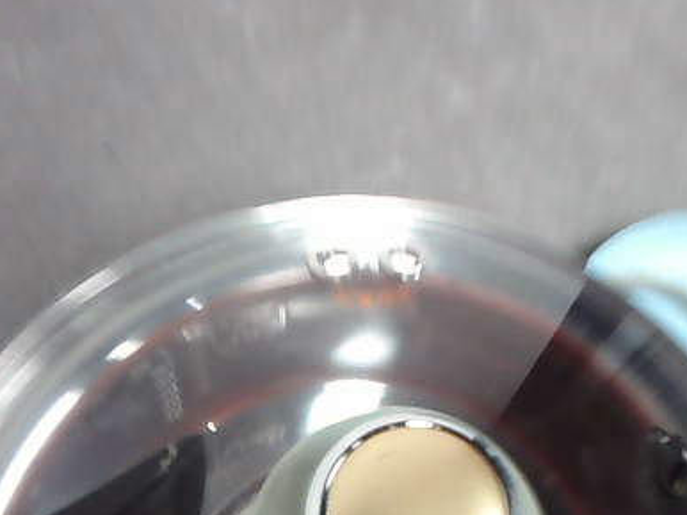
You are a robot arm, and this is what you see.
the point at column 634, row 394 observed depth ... 0.26 meters
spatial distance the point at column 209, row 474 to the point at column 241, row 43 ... 0.32 meters
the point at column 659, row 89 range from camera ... 0.53 meters
